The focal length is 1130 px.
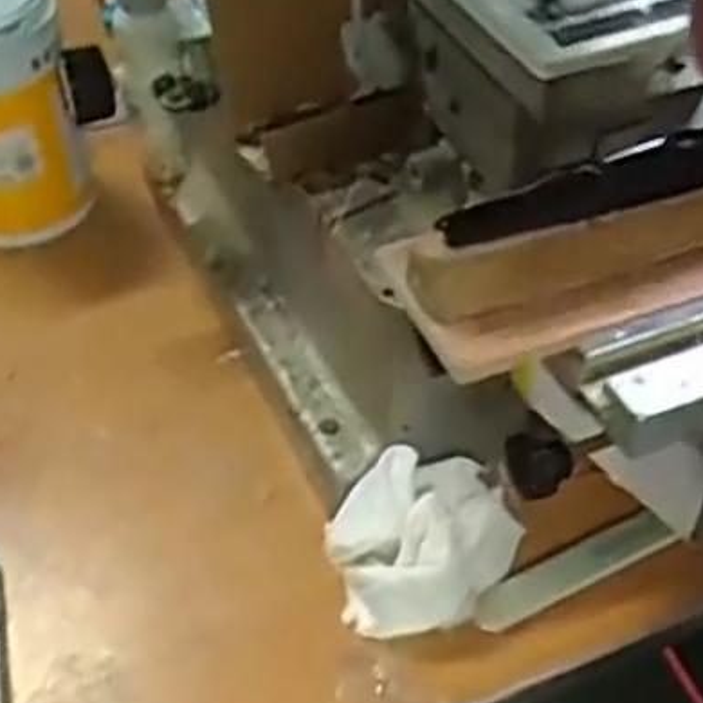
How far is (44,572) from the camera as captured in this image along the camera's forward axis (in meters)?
0.580

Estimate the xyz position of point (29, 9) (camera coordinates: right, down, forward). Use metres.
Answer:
(-0.192, -0.203, 0.689)

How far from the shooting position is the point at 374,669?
53.5cm

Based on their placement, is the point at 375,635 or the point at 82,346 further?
the point at 82,346

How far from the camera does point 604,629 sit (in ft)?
1.824

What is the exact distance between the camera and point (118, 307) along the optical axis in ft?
2.337

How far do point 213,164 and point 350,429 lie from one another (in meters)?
0.205

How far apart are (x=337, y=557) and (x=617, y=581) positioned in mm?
140

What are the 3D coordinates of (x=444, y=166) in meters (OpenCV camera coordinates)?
(0.043, -0.085, 0.535)

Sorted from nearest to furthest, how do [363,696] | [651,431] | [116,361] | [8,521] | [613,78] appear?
[651,431] → [613,78] → [363,696] → [8,521] → [116,361]

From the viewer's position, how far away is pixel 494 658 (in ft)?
1.769

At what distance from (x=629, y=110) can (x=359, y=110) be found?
0.187 metres

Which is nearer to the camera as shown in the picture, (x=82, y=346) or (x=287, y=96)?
(x=287, y=96)

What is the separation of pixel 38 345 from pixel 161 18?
0.210 metres

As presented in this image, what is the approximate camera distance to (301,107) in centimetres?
62.1

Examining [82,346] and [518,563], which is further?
[82,346]

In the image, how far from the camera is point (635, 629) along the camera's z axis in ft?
1.827

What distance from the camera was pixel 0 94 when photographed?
68.6cm

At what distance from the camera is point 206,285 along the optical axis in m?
0.713

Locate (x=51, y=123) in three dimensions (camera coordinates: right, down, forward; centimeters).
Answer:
(-18.8, -14.2, 71.8)

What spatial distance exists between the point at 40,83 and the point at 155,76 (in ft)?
0.325

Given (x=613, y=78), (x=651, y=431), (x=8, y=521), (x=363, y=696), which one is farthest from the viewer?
(x=8, y=521)

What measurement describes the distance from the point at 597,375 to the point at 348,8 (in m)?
0.302
